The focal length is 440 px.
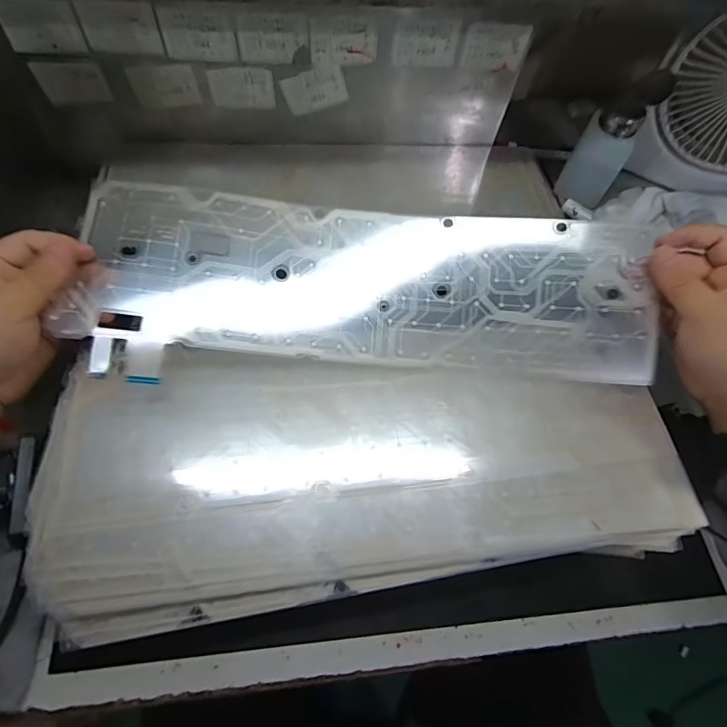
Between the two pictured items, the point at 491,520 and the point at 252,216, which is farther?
the point at 252,216

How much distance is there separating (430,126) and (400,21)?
0.350 ft

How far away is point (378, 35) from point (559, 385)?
1.116 ft

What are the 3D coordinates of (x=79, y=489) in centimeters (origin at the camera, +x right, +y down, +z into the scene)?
(-18.9, 8.4, 29.1)

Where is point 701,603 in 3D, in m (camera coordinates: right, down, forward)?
(0.257, 0.182, 0.333)

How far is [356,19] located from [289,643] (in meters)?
0.490

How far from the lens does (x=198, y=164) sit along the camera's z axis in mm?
448

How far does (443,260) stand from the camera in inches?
13.69

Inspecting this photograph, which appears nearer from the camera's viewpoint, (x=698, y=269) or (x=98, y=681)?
(x=98, y=681)

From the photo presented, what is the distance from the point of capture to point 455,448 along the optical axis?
0.318m

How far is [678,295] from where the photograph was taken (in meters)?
0.313

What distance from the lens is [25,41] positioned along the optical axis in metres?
0.370

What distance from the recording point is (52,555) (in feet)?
0.891

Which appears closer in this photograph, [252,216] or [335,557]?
[335,557]

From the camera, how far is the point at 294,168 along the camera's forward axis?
17.92 inches

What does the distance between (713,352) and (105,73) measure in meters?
0.552

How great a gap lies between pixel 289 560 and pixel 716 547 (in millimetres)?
336

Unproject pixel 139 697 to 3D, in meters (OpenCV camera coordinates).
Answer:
(-0.142, 0.212, 0.279)

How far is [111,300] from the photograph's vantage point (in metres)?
0.300

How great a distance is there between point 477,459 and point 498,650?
0.132 m

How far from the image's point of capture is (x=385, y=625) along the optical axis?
30.6cm
